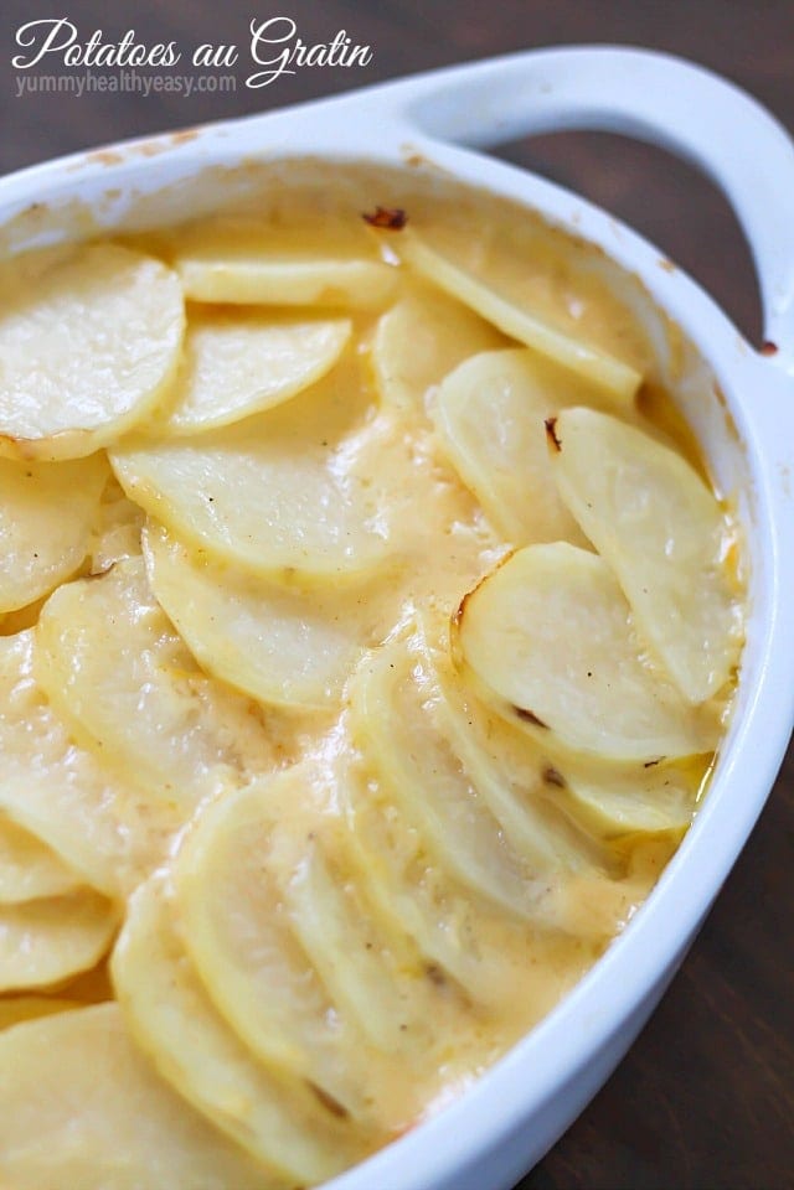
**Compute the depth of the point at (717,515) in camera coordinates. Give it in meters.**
It's roughly 0.474 m from the lens.

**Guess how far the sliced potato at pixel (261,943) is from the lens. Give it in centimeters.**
Approximately 39.6 cm.

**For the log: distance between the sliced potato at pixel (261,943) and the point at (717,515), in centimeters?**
About 16.0 cm, straight-line.

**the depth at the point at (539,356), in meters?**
It's 0.484 m away.

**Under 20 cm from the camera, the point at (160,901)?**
no

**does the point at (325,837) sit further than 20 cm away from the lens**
yes

